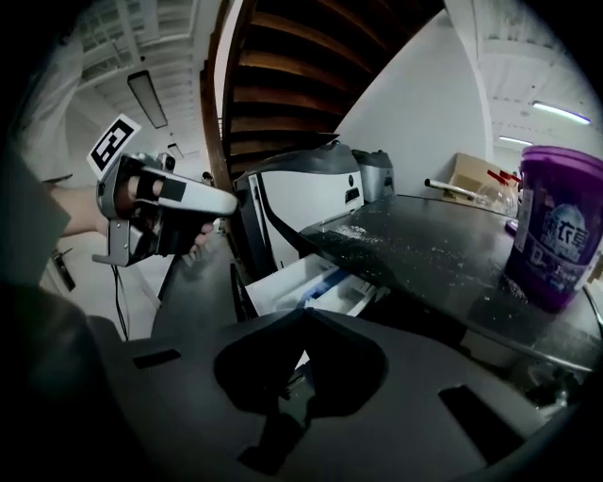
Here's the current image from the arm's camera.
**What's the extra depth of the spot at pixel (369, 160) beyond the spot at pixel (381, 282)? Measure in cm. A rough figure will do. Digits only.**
78

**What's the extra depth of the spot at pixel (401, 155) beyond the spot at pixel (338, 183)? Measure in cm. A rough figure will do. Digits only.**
57

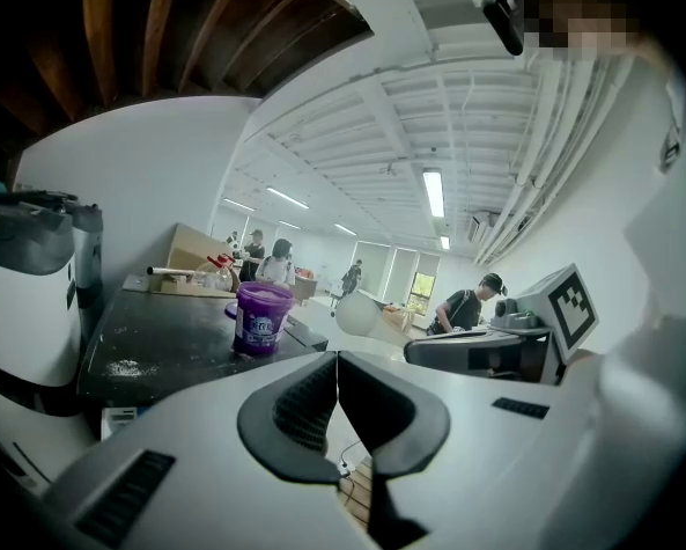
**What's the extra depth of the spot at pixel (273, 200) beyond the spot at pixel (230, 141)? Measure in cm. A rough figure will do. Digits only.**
308

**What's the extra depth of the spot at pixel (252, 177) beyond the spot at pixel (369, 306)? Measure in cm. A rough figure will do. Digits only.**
338

